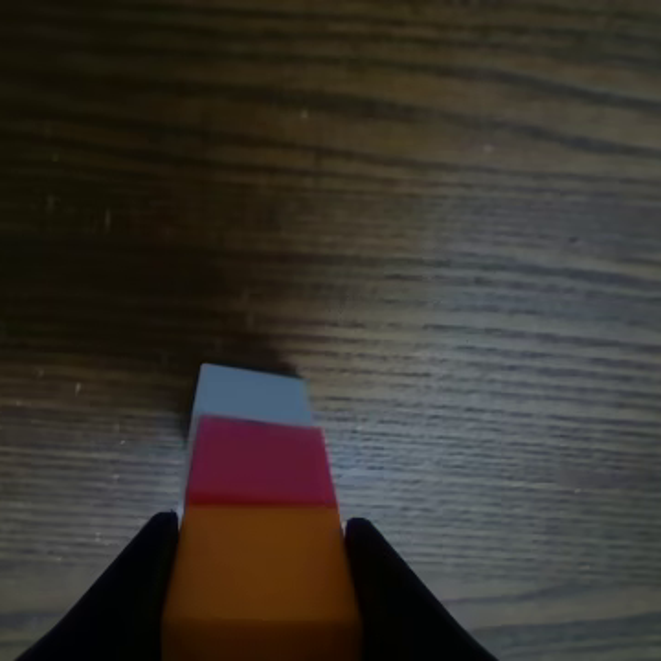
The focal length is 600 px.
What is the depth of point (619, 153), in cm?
13.5
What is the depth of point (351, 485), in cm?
15.8
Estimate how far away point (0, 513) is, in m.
0.157
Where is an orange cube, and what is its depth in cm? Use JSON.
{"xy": [259, 604], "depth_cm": 7.8}
